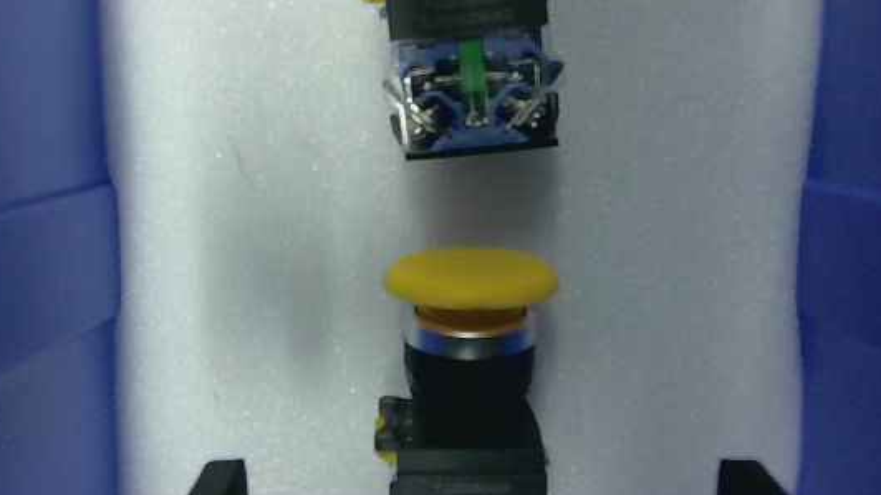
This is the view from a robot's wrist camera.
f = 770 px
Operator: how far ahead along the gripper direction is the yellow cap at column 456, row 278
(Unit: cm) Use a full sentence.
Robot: The along-axis distance from the fingertips to the yellow cap at column 456, row 278 works out to 1.4cm.
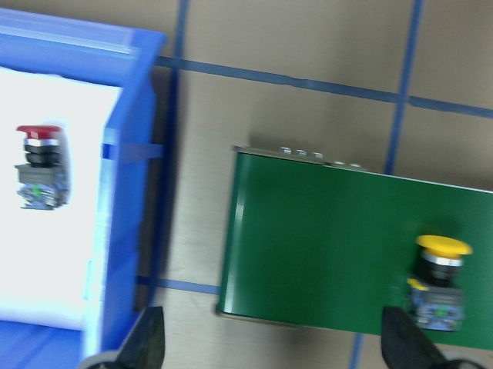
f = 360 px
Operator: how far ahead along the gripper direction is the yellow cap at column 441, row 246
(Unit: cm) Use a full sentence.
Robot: The along-axis distance from the fingertips to the yellow cap at column 441, row 246 works out to 15.3cm.
